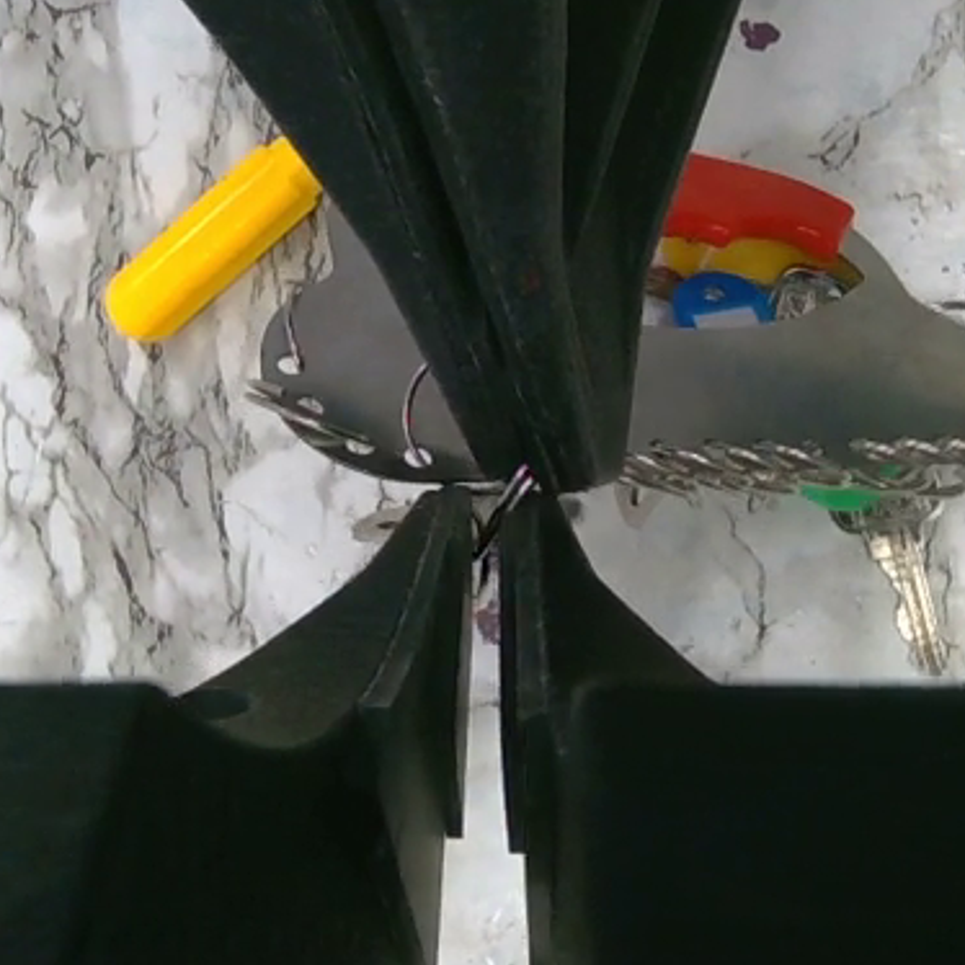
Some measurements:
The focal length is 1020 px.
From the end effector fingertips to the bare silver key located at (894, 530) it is 11.7 cm.
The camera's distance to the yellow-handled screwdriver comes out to 23.7 cm.
